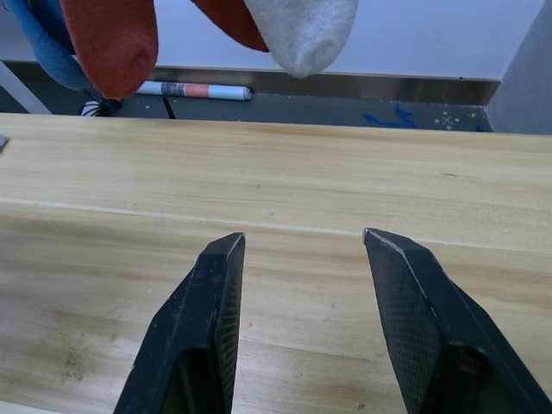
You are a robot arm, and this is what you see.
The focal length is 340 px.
### From the camera's point of view, which is nearer: the surface at column 62, row 161 or the surface at column 120, row 348? Answer in a sentence.
The surface at column 120, row 348 is closer.

### Which has more distance from the camera: the surface at column 239, row 130 or the surface at column 474, row 202? Tell me briefly.
the surface at column 239, row 130

### Any idea how far the surface at column 474, row 202 is from the surface at column 379, row 204? No need to be exact. Answer in a sentence.
They're about 73 mm apart.

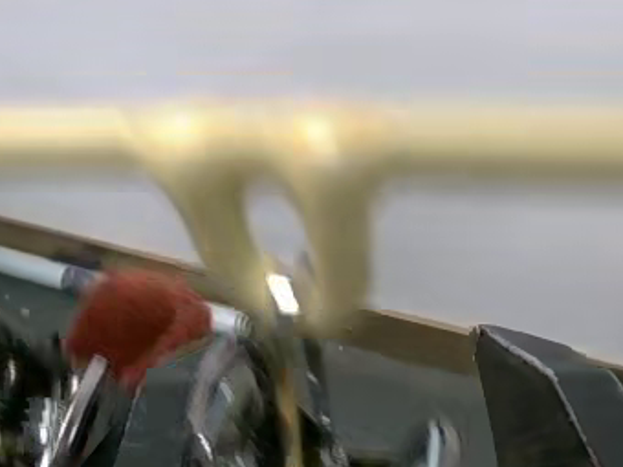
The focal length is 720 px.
### Any idea how far the surface at column 10, row 376 is from the surface at column 523, row 152? No need to be exact. Answer in a sentence.
They're about 55 mm apart.

